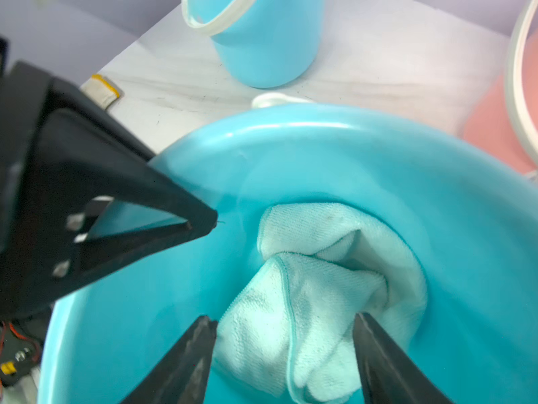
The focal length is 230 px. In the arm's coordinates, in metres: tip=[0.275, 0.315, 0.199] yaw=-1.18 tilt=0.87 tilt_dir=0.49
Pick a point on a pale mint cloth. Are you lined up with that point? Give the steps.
Pale mint cloth: at (314, 290)
Going straight down, the gripper lands at: (295, 315)
Error right in the picture ≈ 0.016 m
Error up in the picture ≈ 0.017 m
Picture right, in the arm's axes = (cos(yaw), sin(yaw)) = (cos(-1.18), sin(-1.18)) = (0.381, -0.925)
Picture up, in the arm's axes = (-sin(yaw), cos(yaw)) = (0.925, 0.381)
Move = error right · picture right + error up · picture up = 0.016 · (0.381, -0.925) + 0.017 · (0.925, 0.381) = (0.022, -0.008) m
New position = tip + move = (0.275, 0.315) + (0.022, -0.008) = (0.297, 0.307) m
Distance to move = √(0.022² + (-0.008)²) = 0.023 m
Lined up (within 0.02 m)? 0.023 ≥ 0.02, so no
